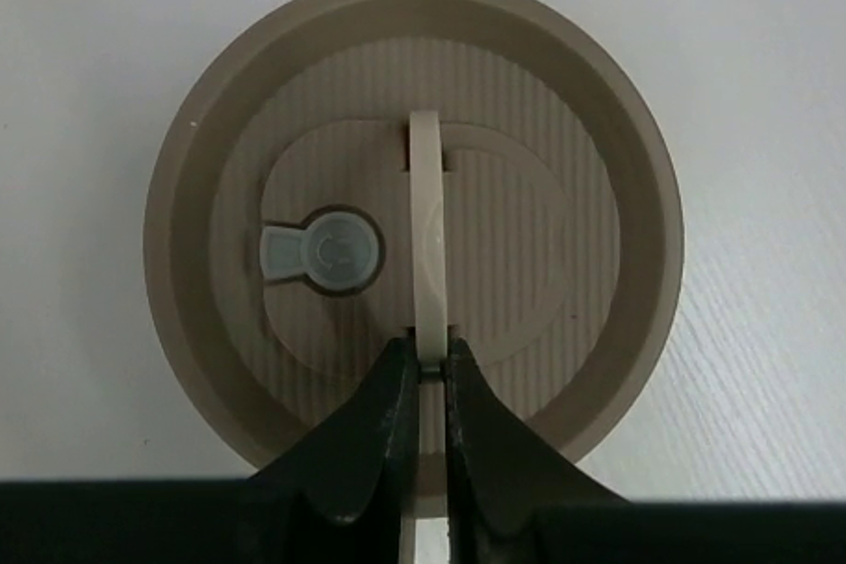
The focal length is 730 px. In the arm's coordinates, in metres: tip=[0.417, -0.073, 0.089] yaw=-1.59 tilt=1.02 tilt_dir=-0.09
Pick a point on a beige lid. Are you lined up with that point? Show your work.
Beige lid: at (563, 190)
Going straight down, the gripper lands at: (405, 363)
Gap right in the image ~ 0.031 m
Gap up in the image ~ 0.037 m
Image right, in the arm's axes = (cos(yaw), sin(yaw)) = (cos(-1.59), sin(-1.59)) = (-0.019, -1.000)
Image up, in the arm's axes = (-sin(yaw), cos(yaw)) = (1.000, -0.019)
Move = gap right * image right + gap up * image up = 0.031 * (-0.019, -1.000) + 0.037 * (1.000, -0.019) = (0.036, -0.032) m
Goal = tip + move = (0.417, -0.073) + (0.036, -0.032) = (0.453, -0.105) m
Distance to move = sqrt(0.036**2 + (-0.032)**2) = 0.048 m
Lined up (within 0.02 m)? 0.048 >= 0.02, so no
